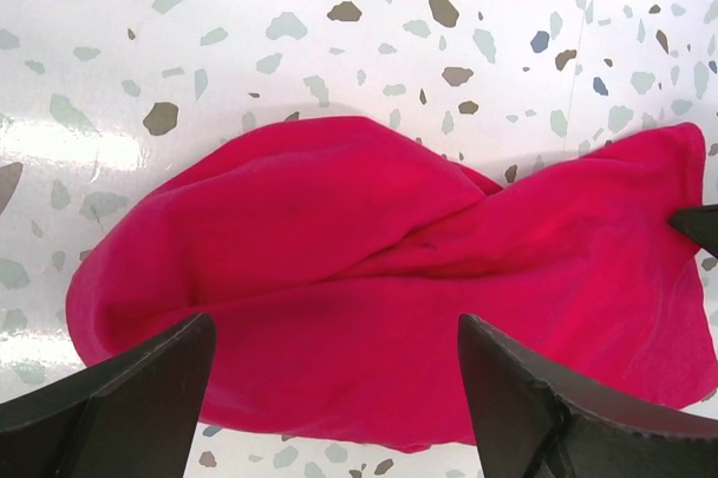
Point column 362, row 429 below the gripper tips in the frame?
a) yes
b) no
a

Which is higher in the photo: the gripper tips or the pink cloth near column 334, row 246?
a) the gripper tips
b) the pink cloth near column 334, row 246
b

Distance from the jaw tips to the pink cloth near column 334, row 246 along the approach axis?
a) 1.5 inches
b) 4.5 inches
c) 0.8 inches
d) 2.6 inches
d

